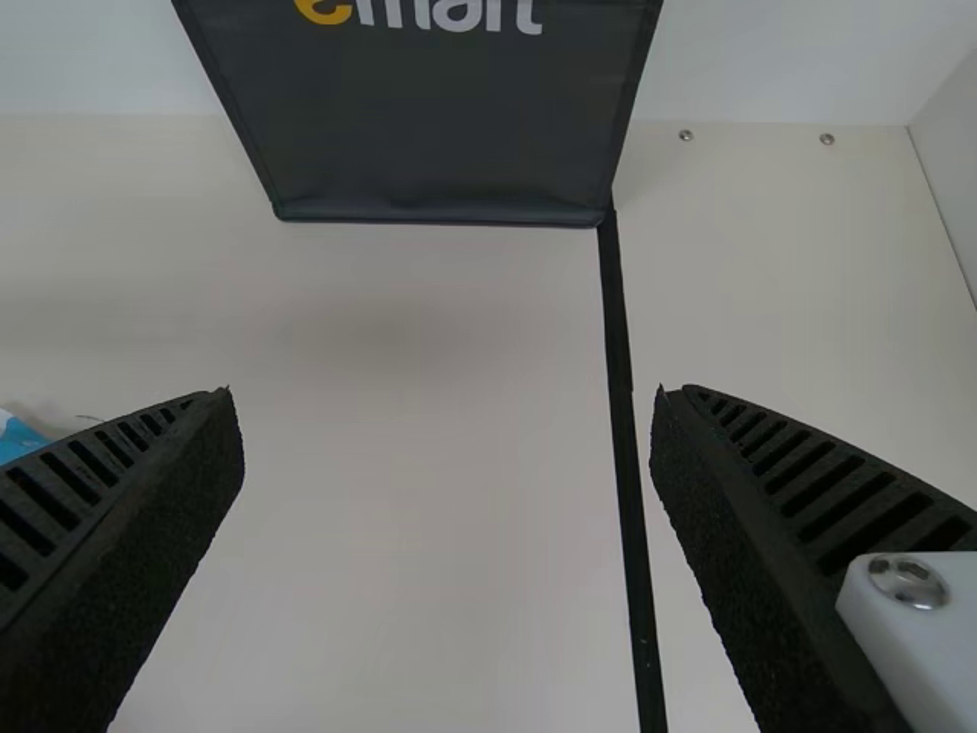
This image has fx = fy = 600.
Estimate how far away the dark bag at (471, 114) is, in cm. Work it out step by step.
Physical size ~ 29.4 cm
Opposite edges: (228, 114), (629, 114)
Size in pixels = 629 - 228 = 401 px
Distance from the camera = focal length * physical size / size in pixels = 600 * 29.4 / 401 = 44.0 cm
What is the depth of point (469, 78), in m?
0.41
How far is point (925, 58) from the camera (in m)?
0.54
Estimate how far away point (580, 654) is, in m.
0.40
